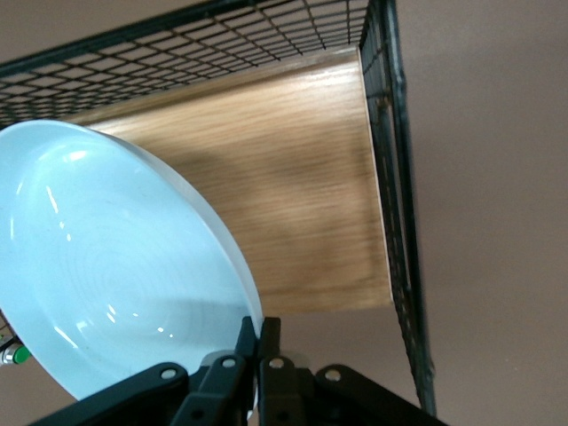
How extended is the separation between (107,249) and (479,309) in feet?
1.223

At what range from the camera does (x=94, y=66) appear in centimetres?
17.7

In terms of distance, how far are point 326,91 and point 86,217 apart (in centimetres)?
14.2

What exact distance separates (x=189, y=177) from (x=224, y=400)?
5.93 inches

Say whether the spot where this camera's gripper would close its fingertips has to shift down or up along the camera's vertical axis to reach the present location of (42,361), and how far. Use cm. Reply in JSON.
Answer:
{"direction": "down", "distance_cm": 2.4}

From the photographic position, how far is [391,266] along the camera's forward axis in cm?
20.7

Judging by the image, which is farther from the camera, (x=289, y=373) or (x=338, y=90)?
(x=338, y=90)

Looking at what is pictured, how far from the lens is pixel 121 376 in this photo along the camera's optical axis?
20.2 cm

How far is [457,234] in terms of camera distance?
0.353 metres

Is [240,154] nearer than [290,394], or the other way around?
[290,394]

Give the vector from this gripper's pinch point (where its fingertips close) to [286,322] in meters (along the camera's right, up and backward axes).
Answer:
(0.011, -0.073, -0.256)

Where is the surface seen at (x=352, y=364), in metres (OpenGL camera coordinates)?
(0.082, -0.185, -0.423)

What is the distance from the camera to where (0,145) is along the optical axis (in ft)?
0.485

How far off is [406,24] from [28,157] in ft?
1.002

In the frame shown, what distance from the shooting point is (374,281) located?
21.3cm

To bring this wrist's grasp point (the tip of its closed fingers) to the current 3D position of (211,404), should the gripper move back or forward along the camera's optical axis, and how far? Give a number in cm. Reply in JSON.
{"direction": "back", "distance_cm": 7.2}

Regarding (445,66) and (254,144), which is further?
(445,66)

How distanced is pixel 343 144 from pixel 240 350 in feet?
0.397

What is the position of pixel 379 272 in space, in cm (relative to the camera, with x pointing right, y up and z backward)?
(5.7, -3.6, -21.1)

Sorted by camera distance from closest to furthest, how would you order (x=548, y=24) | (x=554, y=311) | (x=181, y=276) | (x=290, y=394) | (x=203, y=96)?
(x=290, y=394) < (x=181, y=276) < (x=203, y=96) < (x=548, y=24) < (x=554, y=311)

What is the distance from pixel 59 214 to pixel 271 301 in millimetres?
134

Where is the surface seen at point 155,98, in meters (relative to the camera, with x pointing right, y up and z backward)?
(-0.078, 0.069, -0.205)

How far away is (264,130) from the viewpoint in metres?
0.198

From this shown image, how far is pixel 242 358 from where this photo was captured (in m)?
0.121

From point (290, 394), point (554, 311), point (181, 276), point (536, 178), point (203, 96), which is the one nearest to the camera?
point (290, 394)

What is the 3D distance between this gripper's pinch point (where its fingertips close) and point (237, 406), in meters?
0.061

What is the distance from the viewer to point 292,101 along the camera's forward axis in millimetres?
190
